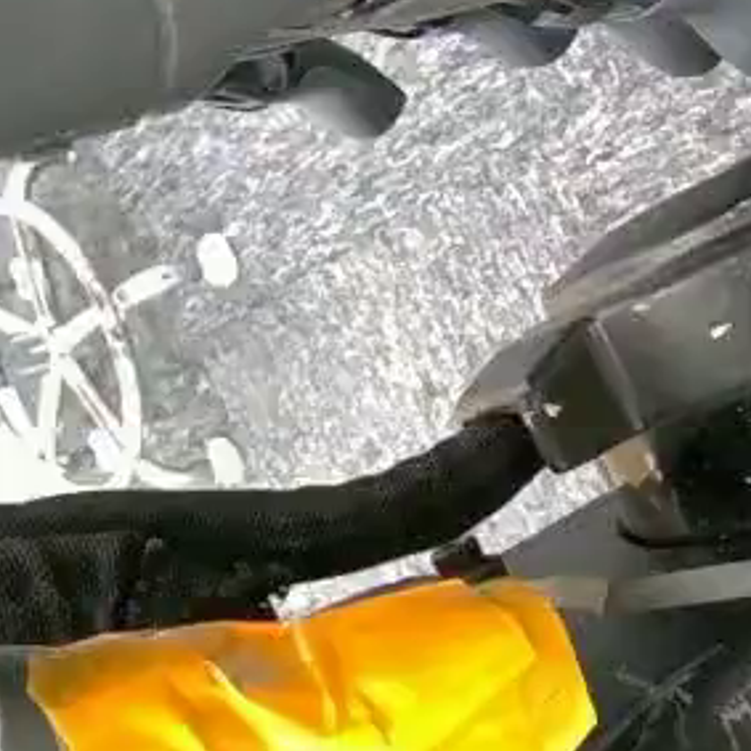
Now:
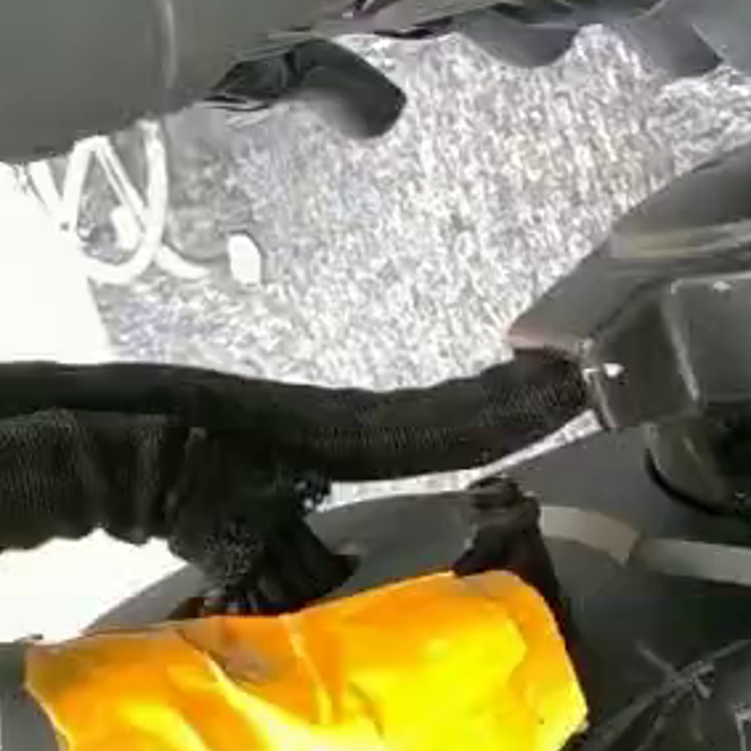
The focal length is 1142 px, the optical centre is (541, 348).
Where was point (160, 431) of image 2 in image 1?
[116, 543]
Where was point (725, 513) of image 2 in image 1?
[691, 543]
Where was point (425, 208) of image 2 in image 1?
[397, 380]
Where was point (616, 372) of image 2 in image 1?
[557, 412]
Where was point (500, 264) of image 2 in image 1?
hidden
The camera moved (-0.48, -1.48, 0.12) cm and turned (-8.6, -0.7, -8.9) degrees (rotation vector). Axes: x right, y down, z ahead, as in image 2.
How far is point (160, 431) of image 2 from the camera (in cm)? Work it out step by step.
In image 1: (116, 543)
Lens distortion: small
Without the rotation = (116, 543) rotated by (8.6, 0.7, 8.9) degrees = (124, 304)
Shift in y = 304 - 431 = -127 px
Pixels from centre = 304 - 348 = -44 px
Depth = (focal length × move down - pixels from centre × move ahead) / shift = (1142 × (-1.48) - (-44) × 0.12) / (-127) = (-1690.16 - (-5.28)) / (-127) = -1684.88 / (-127) = 13.3 cm
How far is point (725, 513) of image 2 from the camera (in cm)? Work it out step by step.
In image 1: (691, 543)
Lens distortion: small
Without the rotation = (691, 543) rotated by (8.6, 0.7, 8.9) degrees = (684, 392)
Shift in y = 392 - 513 = -121 px
Pixels from centre = 392 - 348 = 44 px
Depth = (focal length × move down - pixels from centre × move ahead) / shift = (1142 × (-1.48) - 44 × 0.12) / (-121) = (-1690.16 - 5.28) / (-121) = -1695.44 / (-121) = 14.0 cm
